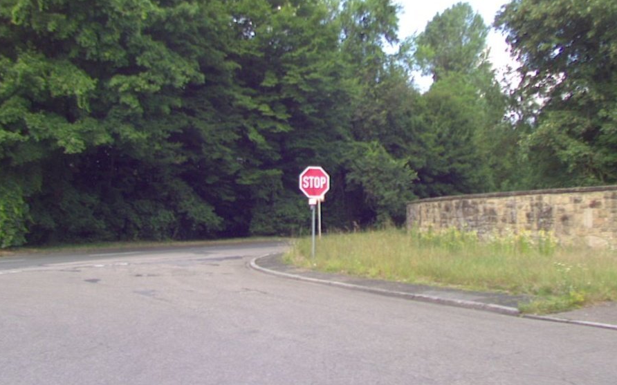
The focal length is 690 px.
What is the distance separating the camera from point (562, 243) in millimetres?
22469

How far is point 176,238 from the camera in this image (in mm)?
39818

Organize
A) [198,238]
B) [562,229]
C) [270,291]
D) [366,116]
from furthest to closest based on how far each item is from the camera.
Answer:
[366,116], [198,238], [562,229], [270,291]

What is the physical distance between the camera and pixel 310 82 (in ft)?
134

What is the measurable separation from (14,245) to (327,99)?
20.3 meters

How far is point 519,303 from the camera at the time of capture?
1133 cm

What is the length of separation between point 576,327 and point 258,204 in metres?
35.9

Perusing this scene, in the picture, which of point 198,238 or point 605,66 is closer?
point 605,66

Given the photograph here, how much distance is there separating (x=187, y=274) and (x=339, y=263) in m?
4.28

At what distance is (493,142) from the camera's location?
1744 inches

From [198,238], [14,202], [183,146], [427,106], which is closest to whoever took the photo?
[14,202]

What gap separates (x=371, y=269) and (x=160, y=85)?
15.2 metres

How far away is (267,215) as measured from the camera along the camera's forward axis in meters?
45.1

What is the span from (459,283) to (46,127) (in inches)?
741

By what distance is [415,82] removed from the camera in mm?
57016

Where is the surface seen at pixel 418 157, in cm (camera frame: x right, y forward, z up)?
(1109, 7060, 342)

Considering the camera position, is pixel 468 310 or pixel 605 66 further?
pixel 605 66

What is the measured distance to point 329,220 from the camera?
59.5 meters

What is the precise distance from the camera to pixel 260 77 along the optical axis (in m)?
41.1

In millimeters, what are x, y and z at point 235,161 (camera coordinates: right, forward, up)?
(-4385, 40993, 1779)

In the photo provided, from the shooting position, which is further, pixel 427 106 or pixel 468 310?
pixel 427 106

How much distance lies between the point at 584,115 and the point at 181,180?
23.7 meters

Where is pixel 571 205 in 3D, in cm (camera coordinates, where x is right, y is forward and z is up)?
(829, 2223, -42)
